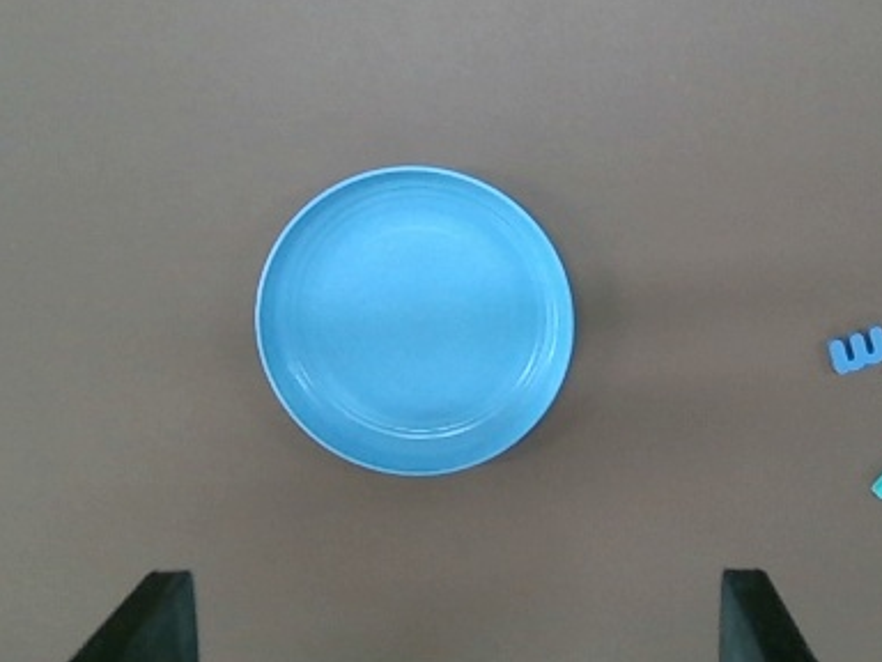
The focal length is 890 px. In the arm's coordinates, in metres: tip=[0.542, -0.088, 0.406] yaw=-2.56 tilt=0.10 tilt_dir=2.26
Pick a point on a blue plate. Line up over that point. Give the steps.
Blue plate: pixel (414, 325)
Going straight down, the gripper lands at: (493, 232)
Error right in the picture: about -0.052 m
Error up in the picture: about -0.059 m
Picture right, in the arm's axes = (cos(yaw), sin(yaw)) = (cos(-2.56), sin(-2.56)) = (-0.836, -0.549)
Picture up, in the arm's axes = (-sin(yaw), cos(yaw)) = (0.549, -0.836)
Move = error right * picture right + error up * picture up = -0.052 * (-0.836, -0.549) + (-0.059) * (0.549, -0.836) = (0.011, 0.078) m
Goal = tip + move = (0.542, -0.088) + (0.011, 0.078) = (0.553, -0.010) m
Distance to move = sqrt(0.011^2 + 0.078^2) = 0.079 m
Lined up already (within 0.02 m)? 0.079 >= 0.02, so no
